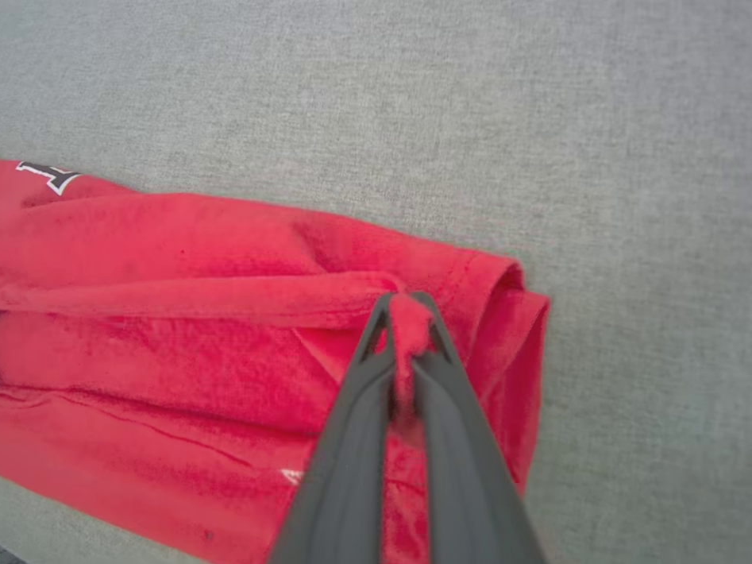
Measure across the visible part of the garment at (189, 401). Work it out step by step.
Real size ≈ 15.4 cm
Edges: (161, 541), (232, 199)
Size in pixels = √((232 − 161)² + (541 − 199)²) = 349 px
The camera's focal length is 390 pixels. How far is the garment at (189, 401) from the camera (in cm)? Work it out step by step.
Distance from the camera = focal length × real size / size in pixels = 390 × 15.4 / 349 = 17.2 cm
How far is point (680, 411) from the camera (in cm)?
12.9
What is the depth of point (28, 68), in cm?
25.2
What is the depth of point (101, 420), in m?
0.175
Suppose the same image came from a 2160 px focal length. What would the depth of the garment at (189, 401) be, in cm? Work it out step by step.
Distance from the camera = focal length × real size / size in pixels = 2160 × 15.4 / 349 = 95.3 cm
